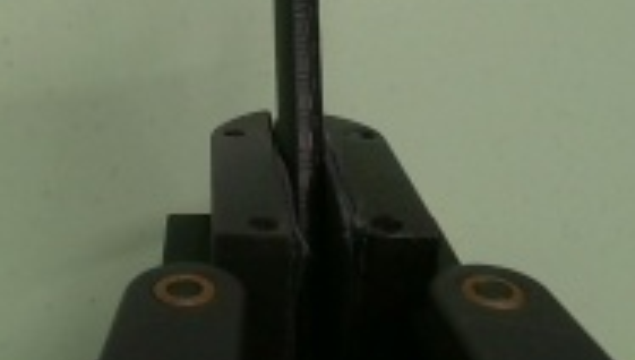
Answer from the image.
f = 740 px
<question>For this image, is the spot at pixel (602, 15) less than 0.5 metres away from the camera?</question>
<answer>yes</answer>
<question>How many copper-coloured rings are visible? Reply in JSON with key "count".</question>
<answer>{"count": 2}</answer>
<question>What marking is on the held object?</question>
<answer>faint pale marks along its length</answer>
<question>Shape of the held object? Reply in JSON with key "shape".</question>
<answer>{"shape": "long and thin"}</answer>
